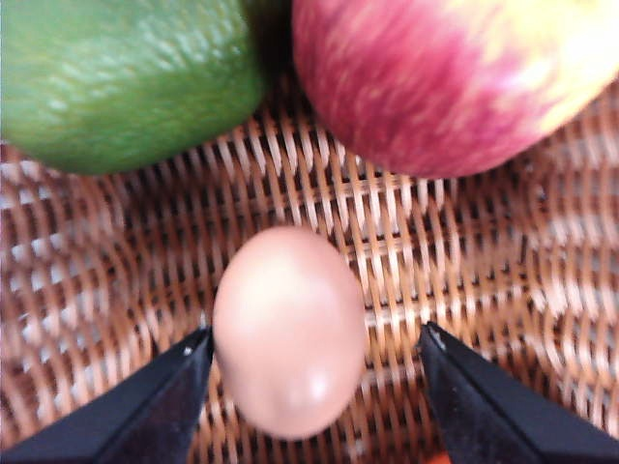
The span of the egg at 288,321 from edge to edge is 4.1 centimeters.
